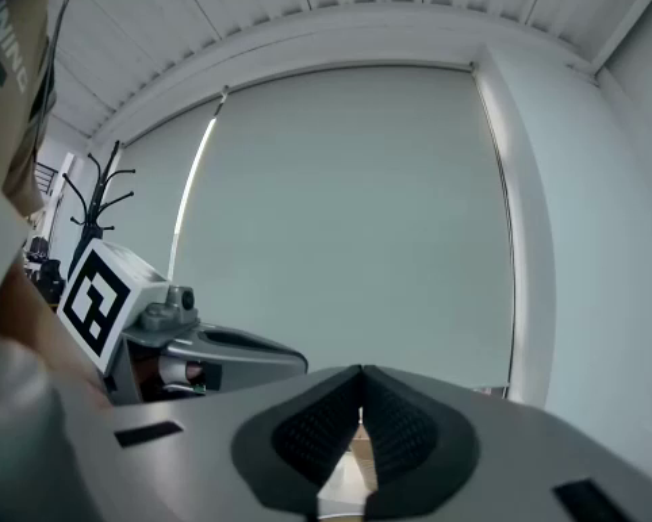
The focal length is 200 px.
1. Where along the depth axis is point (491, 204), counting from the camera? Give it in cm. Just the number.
64.6
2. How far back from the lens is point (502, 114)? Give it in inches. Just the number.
22.3
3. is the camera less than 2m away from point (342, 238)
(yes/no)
yes
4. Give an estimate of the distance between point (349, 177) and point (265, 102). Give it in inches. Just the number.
32.5
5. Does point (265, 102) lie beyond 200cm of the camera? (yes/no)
no
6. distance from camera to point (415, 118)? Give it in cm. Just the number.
80.3
